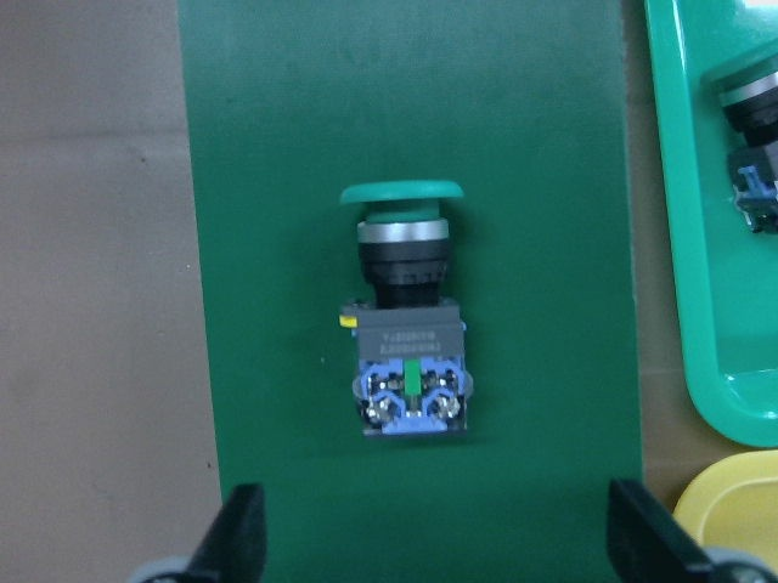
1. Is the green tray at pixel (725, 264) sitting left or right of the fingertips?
For the green tray at pixel (725, 264), it's right.
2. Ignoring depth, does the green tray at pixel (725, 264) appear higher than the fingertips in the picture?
Yes.
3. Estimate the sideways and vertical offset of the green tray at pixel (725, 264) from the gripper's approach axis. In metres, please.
It's 0.143 metres to the right and 0.062 metres up in the gripper's frame.
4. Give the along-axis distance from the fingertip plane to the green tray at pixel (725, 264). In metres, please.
0.108 metres along the approach axis.
